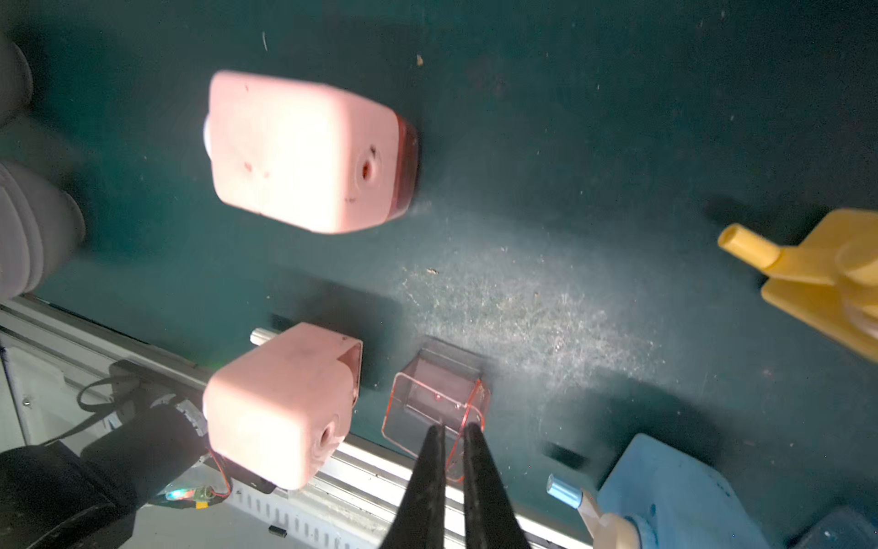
Q1. How far left or right should I steer the arm to line up with the pink pencil sharpener located at (312,153)?
(a) left 0.050 m
(b) right 0.050 m
A1. a

Q2. gripper pushed 0.028 m where it points... still short of the pink pencil sharpener located at (312,153)?
(a) Yes
(b) No
A2. a

Q3. The pink pencil sharpener located at (312,153): does the gripper go up or down in its camera picture to point straight at it?
(a) up
(b) down
A3. a

